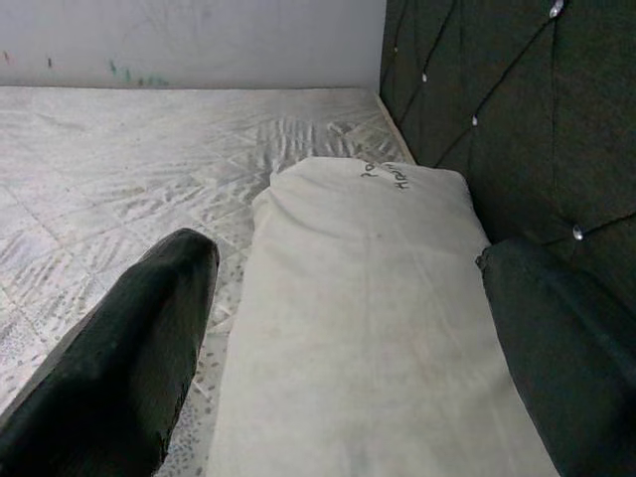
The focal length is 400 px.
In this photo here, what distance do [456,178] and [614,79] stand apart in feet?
0.840

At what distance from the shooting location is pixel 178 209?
2.491ft

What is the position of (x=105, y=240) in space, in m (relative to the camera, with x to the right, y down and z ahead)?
(-0.360, 0.012, 0.680)

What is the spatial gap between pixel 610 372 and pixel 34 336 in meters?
0.632

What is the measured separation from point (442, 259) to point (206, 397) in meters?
0.309

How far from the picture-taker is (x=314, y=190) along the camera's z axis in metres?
0.550

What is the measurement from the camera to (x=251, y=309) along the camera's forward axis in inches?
16.18

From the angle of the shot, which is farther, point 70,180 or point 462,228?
point 70,180

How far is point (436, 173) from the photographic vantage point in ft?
1.970

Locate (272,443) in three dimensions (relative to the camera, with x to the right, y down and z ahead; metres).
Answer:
(-0.034, 0.153, 0.295)

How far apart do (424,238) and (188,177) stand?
0.584 meters

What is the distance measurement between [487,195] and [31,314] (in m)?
0.665

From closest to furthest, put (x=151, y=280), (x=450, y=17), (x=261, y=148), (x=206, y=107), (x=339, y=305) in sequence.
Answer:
(x=151, y=280) → (x=339, y=305) → (x=450, y=17) → (x=261, y=148) → (x=206, y=107)

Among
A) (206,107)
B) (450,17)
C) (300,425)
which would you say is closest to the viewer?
(300,425)

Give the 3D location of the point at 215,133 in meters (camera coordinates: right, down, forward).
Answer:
(-0.264, -0.253, 1.020)

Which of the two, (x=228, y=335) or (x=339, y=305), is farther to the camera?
(x=228, y=335)

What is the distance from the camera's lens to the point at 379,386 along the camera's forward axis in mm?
306

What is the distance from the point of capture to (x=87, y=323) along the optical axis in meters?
0.063

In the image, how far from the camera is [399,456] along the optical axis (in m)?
0.271

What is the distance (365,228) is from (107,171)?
2.175ft

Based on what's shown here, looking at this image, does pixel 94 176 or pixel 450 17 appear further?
pixel 94 176

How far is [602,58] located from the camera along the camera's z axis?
0.379 metres

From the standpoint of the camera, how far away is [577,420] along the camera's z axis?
0.069m
